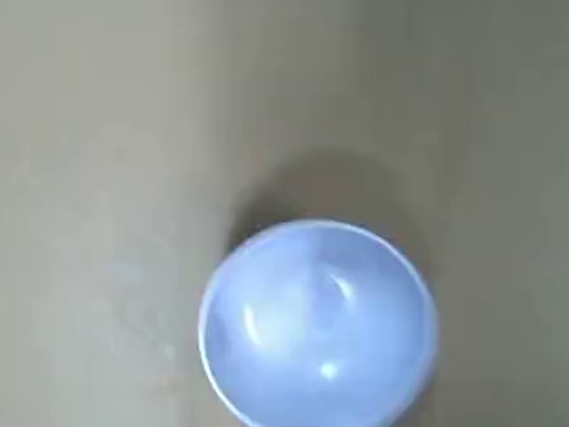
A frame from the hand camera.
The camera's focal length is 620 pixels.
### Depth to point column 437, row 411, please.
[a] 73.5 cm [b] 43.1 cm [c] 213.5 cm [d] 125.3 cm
[b]

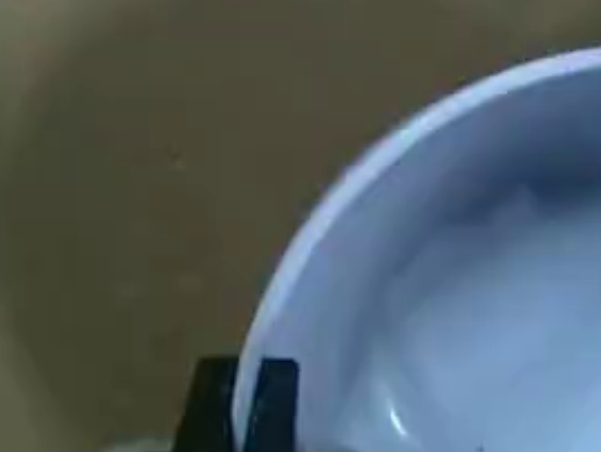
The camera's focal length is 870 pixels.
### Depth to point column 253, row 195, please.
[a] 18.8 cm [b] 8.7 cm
[a]

